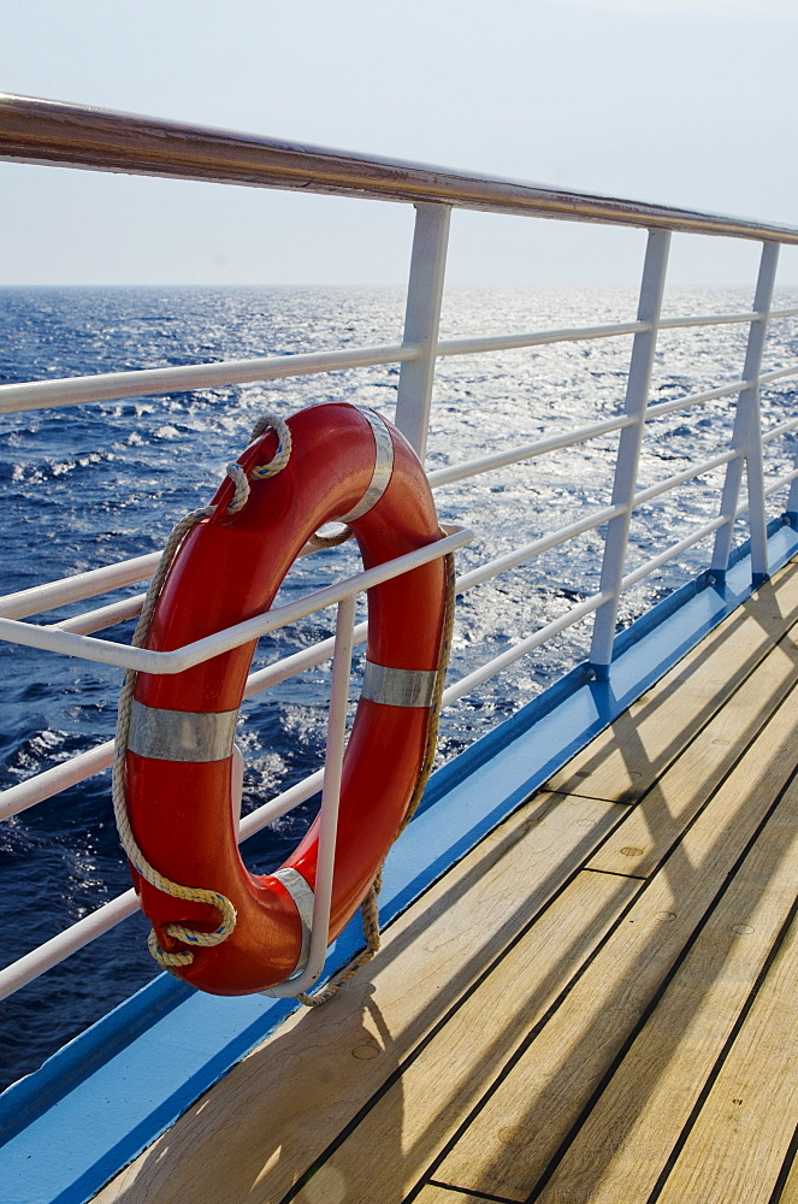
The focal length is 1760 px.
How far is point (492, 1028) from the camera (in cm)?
263.4
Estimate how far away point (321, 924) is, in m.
2.520
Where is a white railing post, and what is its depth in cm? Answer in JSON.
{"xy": [630, 450], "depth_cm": 397.3}
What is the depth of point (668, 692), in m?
4.102
